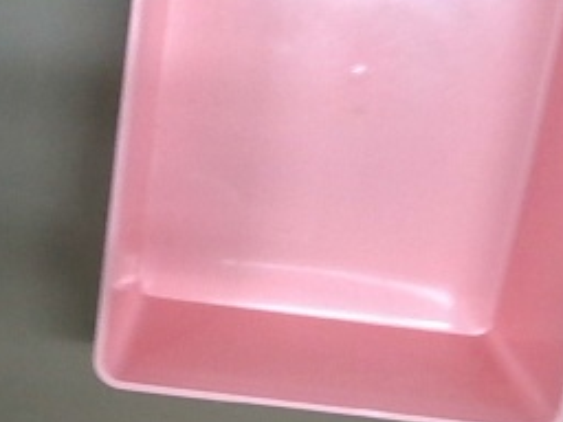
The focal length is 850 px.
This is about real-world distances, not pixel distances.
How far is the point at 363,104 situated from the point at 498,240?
118 millimetres

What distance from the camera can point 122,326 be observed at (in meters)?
0.454

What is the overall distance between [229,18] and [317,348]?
0.193 m

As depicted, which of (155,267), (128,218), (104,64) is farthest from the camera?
(155,267)

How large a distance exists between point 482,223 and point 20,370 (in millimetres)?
296

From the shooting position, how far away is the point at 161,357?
0.451m

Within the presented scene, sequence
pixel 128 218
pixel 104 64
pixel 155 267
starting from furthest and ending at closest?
1. pixel 155 267
2. pixel 104 64
3. pixel 128 218

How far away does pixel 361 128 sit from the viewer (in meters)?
0.497

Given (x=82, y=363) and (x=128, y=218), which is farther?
(x=82, y=363)

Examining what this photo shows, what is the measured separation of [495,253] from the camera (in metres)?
0.522

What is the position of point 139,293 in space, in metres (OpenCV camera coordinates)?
(-0.085, 0.049, 0.506)

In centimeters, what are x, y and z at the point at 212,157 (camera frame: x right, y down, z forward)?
(-4.1, -3.2, 49.6)

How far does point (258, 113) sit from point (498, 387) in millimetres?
205

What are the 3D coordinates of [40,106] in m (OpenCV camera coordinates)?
(-0.138, -0.060, 0.479)

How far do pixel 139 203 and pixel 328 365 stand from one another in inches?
5.44

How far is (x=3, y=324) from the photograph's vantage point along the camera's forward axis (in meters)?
0.513

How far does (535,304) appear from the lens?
1.601ft

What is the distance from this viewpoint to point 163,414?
0.537m

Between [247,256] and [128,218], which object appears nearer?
[128,218]

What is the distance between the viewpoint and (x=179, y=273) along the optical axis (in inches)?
20.27

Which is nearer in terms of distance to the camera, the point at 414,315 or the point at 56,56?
the point at 56,56

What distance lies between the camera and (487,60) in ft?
1.607

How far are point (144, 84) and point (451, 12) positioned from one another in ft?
0.588
